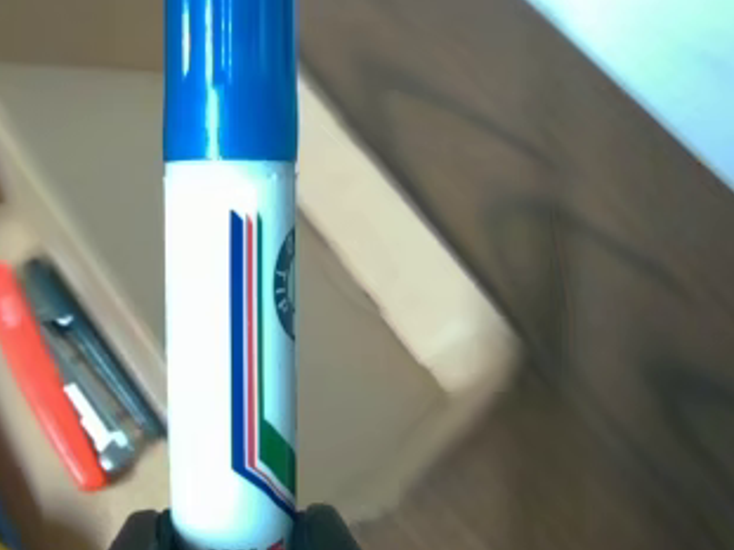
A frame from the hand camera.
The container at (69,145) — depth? Estimated at 0.257 m.
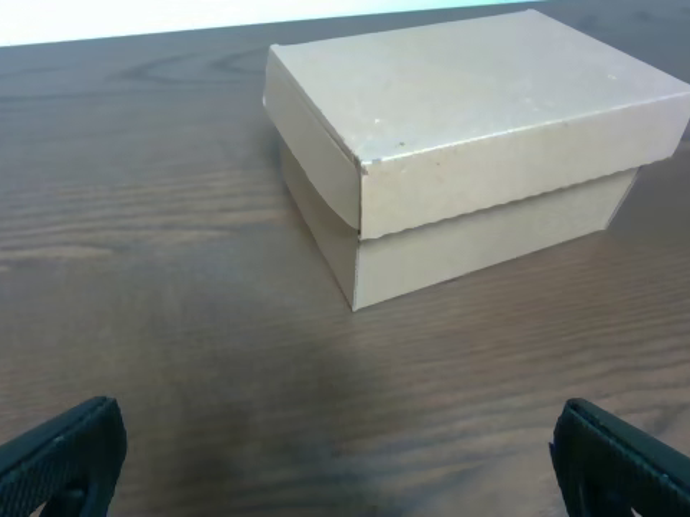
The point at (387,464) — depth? Estimated at 0.215 m.
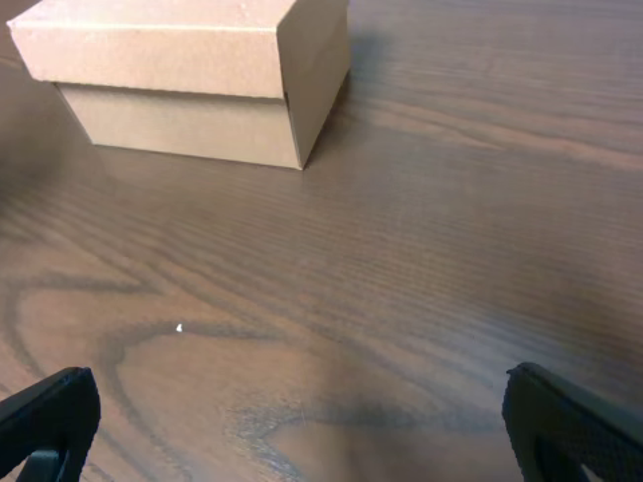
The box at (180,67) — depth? Estimated at 0.257 m.
